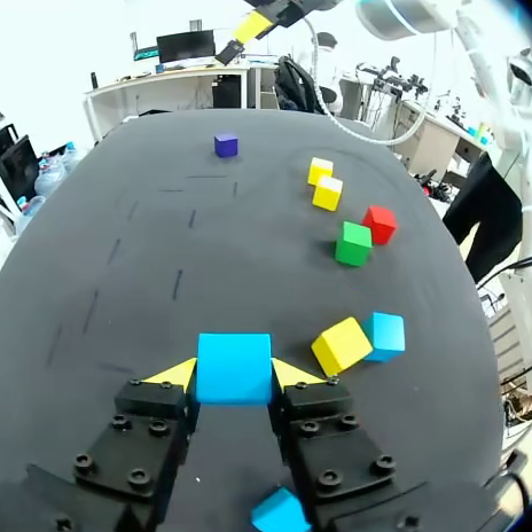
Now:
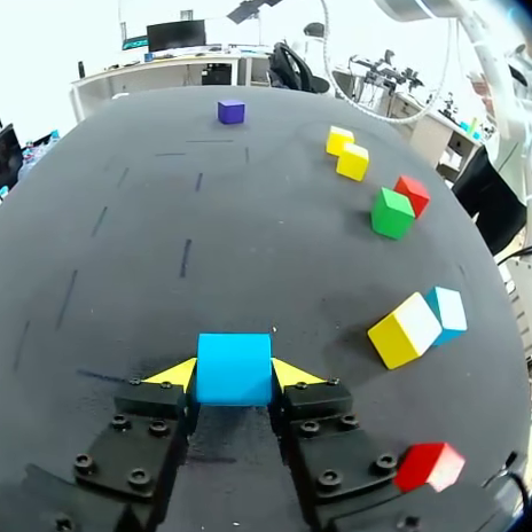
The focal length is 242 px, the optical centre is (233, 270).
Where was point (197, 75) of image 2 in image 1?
[208, 85]
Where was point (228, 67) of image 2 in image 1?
[238, 77]
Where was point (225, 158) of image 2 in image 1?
[216, 195]
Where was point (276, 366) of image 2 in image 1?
on the gripper
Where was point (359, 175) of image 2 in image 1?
[333, 206]
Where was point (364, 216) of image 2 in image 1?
[329, 246]
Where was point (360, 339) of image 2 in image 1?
[305, 352]
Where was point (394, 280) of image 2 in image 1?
[347, 304]
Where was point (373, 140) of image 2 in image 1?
[360, 164]
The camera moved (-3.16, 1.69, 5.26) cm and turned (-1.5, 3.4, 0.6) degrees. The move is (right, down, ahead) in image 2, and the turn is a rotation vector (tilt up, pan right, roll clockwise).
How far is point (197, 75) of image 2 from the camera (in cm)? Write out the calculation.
Same point in image 1: (208, 85)
Lens distortion: too large to triangulate
Depth by eye: about 211.7 cm
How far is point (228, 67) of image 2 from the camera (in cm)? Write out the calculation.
Same point in image 1: (238, 77)
Lens distortion: too large to triangulate
Depth by eye: about 157.9 cm
